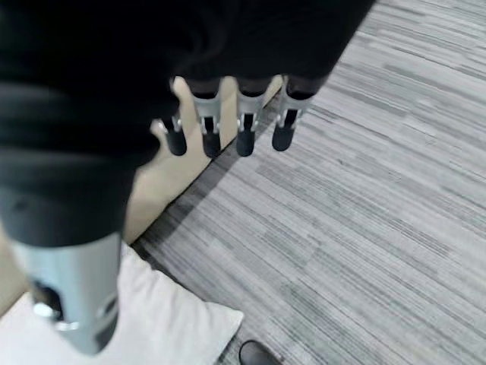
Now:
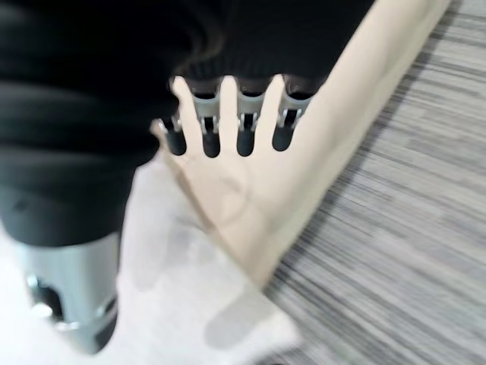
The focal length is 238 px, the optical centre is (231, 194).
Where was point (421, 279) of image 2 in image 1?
[247, 299]
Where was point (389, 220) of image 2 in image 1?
[238, 245]
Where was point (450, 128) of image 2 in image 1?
[302, 179]
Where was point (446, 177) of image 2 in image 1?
[288, 217]
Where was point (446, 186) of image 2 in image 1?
[286, 224]
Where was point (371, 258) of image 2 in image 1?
[215, 276]
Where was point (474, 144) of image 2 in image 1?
[315, 194]
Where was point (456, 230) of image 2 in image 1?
[282, 261]
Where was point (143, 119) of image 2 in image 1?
on the gripper
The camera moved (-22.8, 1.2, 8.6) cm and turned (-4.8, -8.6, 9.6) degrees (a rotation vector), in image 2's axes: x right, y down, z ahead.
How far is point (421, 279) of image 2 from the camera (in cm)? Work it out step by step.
In image 1: (247, 299)
Lens distortion: small
Corrected for the turn = (247, 299) rotated by (4.8, 8.6, -9.6) degrees = (298, 271)
Parallax in x = 298 − 421 = -123 px
Pixels from centre = 298 − 231 = 67 px
Depth = (focal length × move right − pixels from centre × move ahead) / parallax = (238 × (-22.8) − 67 × 8.6) / (-123) = (-5426.4 − 576.2) / (-123) = -6002.6 / (-123) = 48.8 cm
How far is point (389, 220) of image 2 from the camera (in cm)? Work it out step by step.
In image 1: (238, 245)
Lens distortion: small
Corrected for the turn = (238, 245) rotated by (4.8, 8.6, -9.6) degrees = (281, 220)
Parallax in x = 281 − 389 = -108 px
Pixels from centre = 281 − 231 = 50 px
Depth = (focal length × move right − pixels from centre × move ahead) / parallax = (238 × (-22.8) − 50 × 8.6) / (-108) = (-5426.4 − 430) / (-108) = -5856.4 / (-108) = 54.2 cm
